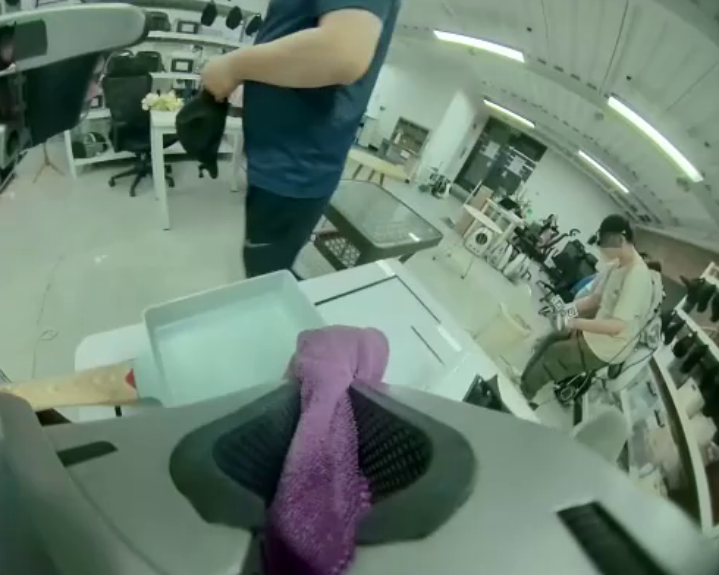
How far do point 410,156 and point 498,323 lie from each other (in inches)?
170.48

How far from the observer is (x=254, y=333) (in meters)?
0.267

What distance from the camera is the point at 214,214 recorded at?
1577 mm

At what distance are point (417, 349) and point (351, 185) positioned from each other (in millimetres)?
1120

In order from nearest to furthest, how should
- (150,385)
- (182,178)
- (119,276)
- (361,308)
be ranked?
(150,385)
(361,308)
(119,276)
(182,178)

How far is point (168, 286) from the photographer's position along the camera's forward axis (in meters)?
1.001

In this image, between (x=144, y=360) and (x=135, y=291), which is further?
(x=135, y=291)

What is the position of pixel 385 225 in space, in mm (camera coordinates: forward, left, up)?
(1008, -123, 287)

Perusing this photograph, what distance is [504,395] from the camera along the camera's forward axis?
386 mm

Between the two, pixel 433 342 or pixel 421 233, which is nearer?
pixel 433 342

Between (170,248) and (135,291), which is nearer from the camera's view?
(135,291)

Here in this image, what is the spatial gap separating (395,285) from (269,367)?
0.308m

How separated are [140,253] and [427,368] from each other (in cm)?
170.2

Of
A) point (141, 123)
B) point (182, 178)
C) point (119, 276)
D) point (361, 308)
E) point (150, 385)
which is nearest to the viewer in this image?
point (150, 385)

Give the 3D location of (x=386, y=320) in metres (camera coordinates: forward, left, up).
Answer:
(0.393, -0.048, -0.058)

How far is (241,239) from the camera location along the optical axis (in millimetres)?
1514

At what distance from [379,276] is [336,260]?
31.87 inches

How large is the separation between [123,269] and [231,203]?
1.135m

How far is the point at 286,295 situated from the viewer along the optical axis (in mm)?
312

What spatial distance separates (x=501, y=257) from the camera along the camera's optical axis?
3.223 meters

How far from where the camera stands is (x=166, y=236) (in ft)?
3.951

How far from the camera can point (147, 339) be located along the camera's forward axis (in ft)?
0.548

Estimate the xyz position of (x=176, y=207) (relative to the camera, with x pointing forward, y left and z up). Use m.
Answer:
(1.433, 1.539, 0.672)
